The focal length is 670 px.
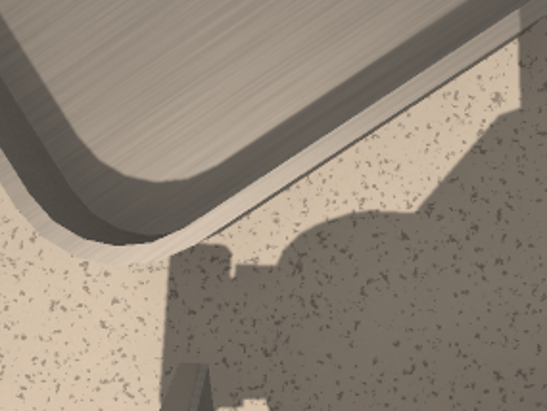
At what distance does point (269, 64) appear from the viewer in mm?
138

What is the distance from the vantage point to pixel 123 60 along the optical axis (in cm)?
14.3

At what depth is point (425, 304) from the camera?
140mm

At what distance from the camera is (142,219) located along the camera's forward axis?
14.5cm

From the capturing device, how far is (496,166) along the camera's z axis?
136 mm

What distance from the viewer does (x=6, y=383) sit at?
0.509ft

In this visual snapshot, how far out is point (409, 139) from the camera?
13.8 centimetres

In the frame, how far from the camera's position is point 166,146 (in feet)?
0.469

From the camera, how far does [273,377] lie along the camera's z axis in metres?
0.146
